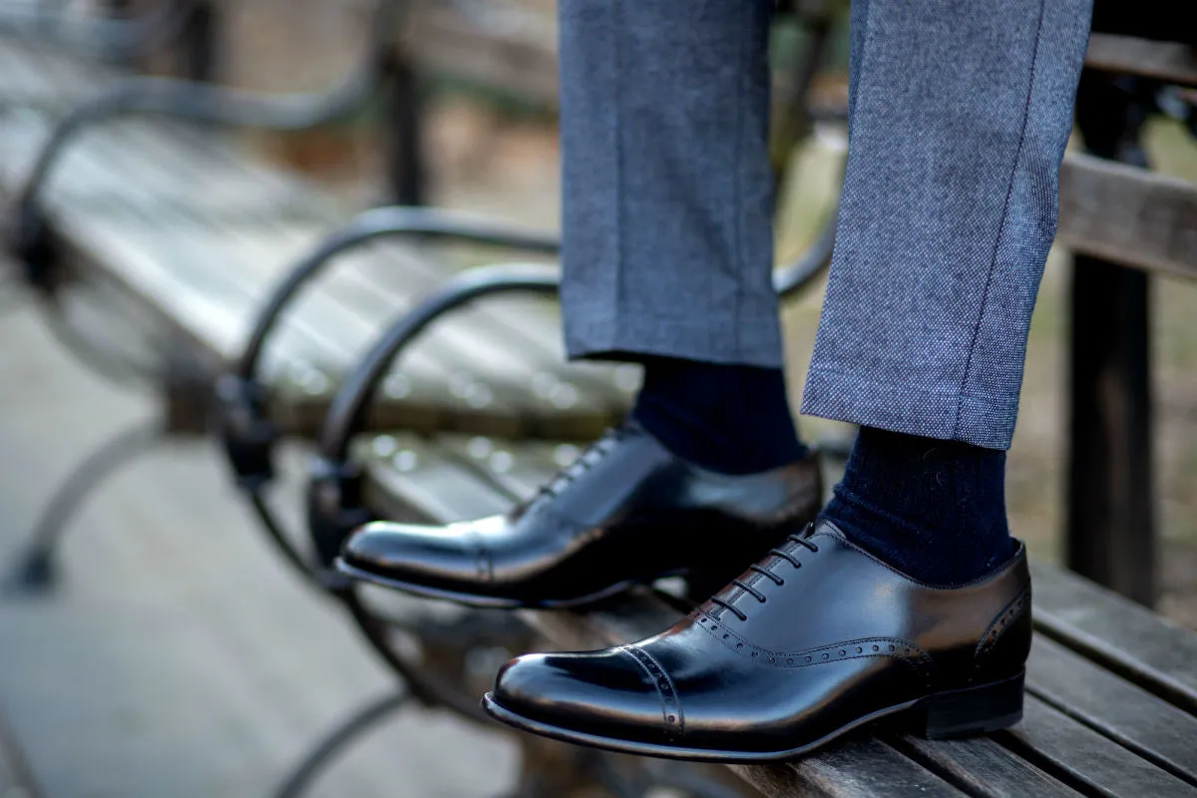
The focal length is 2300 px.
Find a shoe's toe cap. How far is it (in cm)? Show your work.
Position in the image: (593, 694)
Endpoints: (495, 684), (678, 706)
Span in the image = √((678 − 495)² + (706 − 684)²) = 184 px
Physical span ≈ 9.4 cm
Depth = focal length × physical span / span in the image = 2300 × 9.4 / 184 = 117.5 cm
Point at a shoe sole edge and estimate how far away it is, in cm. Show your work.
Position in the image: (750, 755)
Endpoints: (492, 717), (1018, 717)
Span in the image = 1018 − 492 = 526 px
Physical span ≈ 26.6 cm
Depth = focal length × physical span / span in the image = 2300 × 26.6 / 526 = 116.3 cm
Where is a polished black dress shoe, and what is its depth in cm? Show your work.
Position in the image: (790, 660)
Endpoints: (489, 708), (1029, 627)
Span in the image = √((1029 − 489)² + (708 − 627)²) = 546 px
Physical span ≈ 28.2 cm
Depth = focal length × physical span / span in the image = 2300 × 28.2 / 546 = 118.8 cm
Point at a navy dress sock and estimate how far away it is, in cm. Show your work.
Position in the image: (926, 506)
Endpoints: (844, 473), (1011, 542)
Span in the image = √((1011 − 844)² + (542 − 473)²) = 181 px
Physical span ≈ 9.5 cm
Depth = focal length × physical span / span in the image = 2300 × 9.5 / 181 = 120.7 cm
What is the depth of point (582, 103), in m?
1.372
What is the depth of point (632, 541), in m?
1.329
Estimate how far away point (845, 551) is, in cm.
119.9
